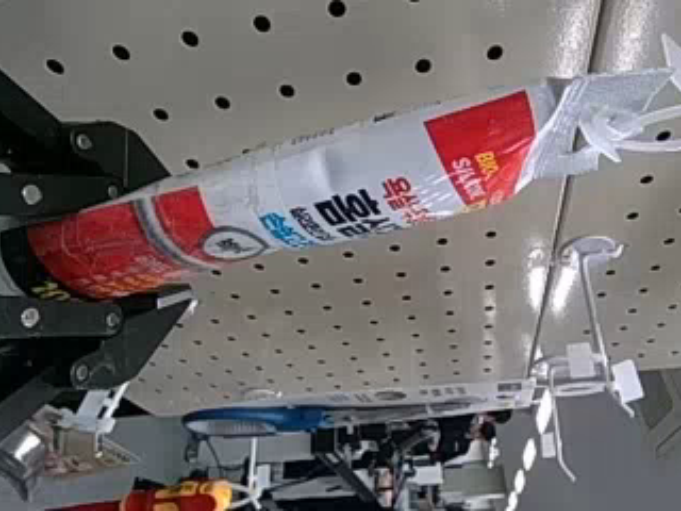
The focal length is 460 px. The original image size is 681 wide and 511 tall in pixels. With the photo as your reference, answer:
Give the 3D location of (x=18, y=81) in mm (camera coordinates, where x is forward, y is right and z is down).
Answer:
(206, -137, -74)

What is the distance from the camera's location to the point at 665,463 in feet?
8.250

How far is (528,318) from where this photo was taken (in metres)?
0.346

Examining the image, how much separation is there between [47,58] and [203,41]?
0.215ft

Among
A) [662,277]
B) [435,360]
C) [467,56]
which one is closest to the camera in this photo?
[467,56]

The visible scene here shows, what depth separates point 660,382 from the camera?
102.18 inches

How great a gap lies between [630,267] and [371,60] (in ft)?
0.745

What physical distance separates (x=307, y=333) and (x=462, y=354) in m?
0.139

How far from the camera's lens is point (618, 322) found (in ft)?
1.149

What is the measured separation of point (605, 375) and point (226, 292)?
24.2 cm

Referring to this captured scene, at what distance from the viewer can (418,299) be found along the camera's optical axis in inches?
12.93

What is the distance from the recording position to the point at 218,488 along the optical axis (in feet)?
1.380

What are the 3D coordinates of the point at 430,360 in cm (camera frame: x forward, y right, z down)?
(41.0, 8.2, 9.5)

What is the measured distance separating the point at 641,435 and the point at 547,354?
9.701ft

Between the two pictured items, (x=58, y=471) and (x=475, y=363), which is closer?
(x=58, y=471)

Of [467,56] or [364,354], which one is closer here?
[467,56]

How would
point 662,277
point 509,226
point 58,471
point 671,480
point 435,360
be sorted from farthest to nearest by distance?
point 671,480 → point 435,360 → point 58,471 → point 662,277 → point 509,226

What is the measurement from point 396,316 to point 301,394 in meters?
0.182

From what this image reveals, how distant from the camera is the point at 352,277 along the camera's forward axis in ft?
1.017

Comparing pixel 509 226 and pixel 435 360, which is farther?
pixel 435 360

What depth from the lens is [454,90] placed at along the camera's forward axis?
0.198 metres

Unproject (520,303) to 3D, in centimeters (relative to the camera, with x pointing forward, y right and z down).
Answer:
(33.0, 13.3, 3.5)

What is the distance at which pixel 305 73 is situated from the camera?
19.6cm
